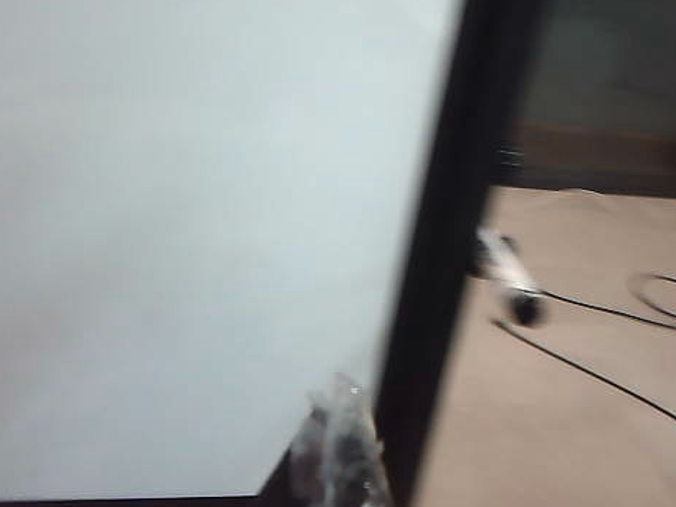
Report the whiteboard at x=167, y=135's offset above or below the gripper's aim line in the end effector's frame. down 6.1 centimetres
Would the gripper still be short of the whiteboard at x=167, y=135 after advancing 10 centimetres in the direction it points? yes
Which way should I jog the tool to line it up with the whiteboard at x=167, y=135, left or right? left
